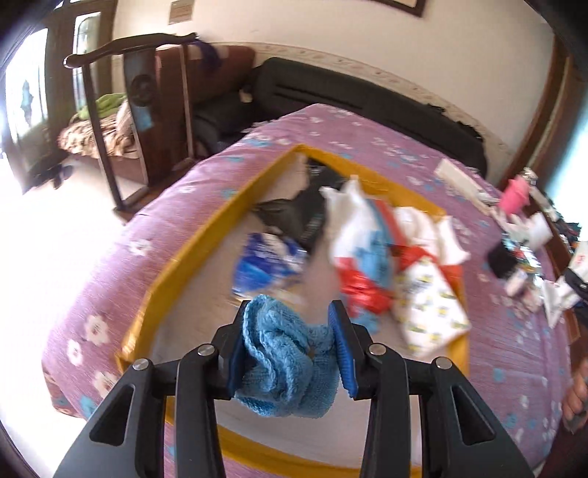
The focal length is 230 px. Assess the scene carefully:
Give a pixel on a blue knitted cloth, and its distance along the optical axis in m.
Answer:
(283,364), 0.080 m

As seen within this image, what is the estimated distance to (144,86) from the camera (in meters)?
0.437

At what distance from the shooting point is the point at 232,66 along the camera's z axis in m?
1.119

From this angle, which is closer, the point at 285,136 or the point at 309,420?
the point at 309,420

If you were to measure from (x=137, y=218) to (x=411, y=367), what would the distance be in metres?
0.258

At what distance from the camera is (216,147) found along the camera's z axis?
3.684ft

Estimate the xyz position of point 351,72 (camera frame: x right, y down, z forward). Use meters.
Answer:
(0.435, -1.294, 1.267)

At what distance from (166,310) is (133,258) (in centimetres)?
6.5

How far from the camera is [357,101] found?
4.066 feet

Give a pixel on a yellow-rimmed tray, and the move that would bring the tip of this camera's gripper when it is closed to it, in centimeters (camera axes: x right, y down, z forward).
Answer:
(206,228), offset (-6.4, -4.9, 2.9)

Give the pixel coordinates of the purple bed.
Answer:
(507,331)

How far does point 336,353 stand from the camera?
3.64 inches

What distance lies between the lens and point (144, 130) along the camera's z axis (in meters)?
0.513

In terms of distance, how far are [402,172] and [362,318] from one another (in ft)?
1.223

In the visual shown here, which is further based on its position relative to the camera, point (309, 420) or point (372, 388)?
point (309, 420)

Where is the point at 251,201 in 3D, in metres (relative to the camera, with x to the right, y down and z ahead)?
(-0.042, -0.047, 0.224)

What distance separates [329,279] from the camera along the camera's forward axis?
20.1 cm

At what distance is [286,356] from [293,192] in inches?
8.57

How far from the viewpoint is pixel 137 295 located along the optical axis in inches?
5.64

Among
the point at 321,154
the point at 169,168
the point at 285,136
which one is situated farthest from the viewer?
the point at 169,168
